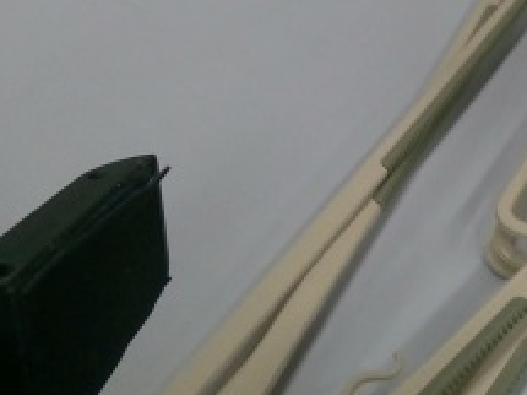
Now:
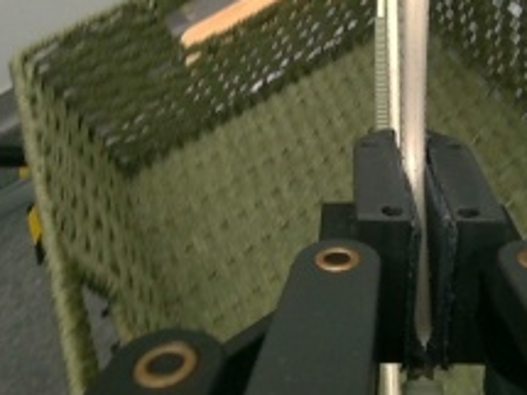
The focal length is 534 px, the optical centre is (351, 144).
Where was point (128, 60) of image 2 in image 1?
out of view
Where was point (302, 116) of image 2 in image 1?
out of view
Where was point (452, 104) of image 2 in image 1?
out of view
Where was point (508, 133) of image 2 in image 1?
out of view
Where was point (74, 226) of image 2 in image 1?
out of view
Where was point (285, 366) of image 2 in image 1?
on the gripper
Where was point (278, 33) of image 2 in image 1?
out of view
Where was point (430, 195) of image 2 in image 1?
on the gripper
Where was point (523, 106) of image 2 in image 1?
out of view
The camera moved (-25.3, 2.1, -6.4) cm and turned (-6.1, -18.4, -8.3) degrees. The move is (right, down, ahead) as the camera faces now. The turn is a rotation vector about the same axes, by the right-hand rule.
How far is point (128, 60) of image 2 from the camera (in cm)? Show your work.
Match in image 1: out of view, so can't triangulate
Depth ≈ 33.4 cm
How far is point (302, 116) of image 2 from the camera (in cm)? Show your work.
Match in image 1: out of view, so can't triangulate
Depth ≈ 38.0 cm
